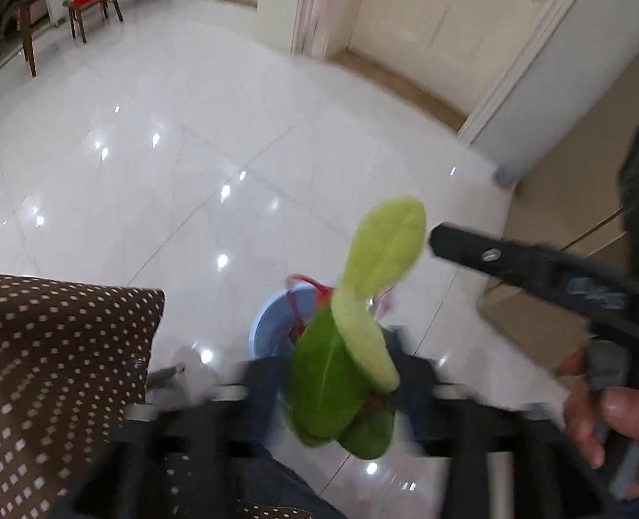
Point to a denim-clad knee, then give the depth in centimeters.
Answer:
(287, 484), 24.4 centimeters

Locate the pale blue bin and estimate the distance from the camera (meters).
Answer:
(267, 320), 0.572 meters

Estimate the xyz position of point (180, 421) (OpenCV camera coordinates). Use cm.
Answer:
(-4.2, 4.7, 7.1)

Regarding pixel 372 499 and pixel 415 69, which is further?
pixel 415 69

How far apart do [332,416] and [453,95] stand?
1.653 meters

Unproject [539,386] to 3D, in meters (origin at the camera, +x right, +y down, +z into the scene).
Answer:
(0.819, 0.480, 0.813)

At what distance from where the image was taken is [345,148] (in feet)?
3.528

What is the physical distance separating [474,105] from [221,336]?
5.071 ft

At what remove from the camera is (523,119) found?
0.975 metres

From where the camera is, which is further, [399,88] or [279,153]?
[399,88]

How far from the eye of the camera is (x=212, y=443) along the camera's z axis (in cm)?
6.1

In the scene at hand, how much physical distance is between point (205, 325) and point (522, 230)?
1077mm

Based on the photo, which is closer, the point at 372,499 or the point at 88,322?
the point at 88,322

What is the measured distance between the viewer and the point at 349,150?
3.522 ft

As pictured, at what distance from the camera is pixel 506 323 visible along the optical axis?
2.668 feet

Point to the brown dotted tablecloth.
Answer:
(36,374)

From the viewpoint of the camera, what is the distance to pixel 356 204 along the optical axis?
3.212ft

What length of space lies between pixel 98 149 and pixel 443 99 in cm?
169.1

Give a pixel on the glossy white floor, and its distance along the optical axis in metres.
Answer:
(190,157), 0.960 metres

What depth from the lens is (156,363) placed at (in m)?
0.689

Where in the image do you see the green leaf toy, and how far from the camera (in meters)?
(340, 374), 0.099 meters

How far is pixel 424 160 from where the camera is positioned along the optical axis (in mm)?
1124
